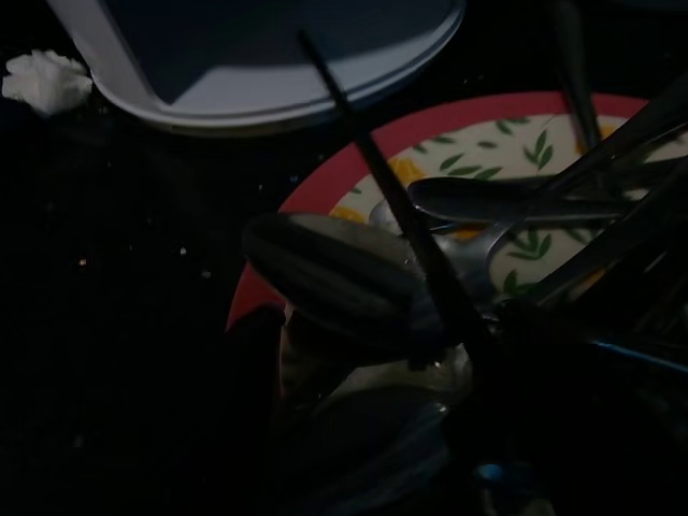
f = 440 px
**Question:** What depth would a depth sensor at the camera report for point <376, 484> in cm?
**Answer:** ~9.8 cm

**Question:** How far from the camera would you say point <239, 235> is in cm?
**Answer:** ~18.1 cm

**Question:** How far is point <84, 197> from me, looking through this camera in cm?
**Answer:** ~20.6 cm

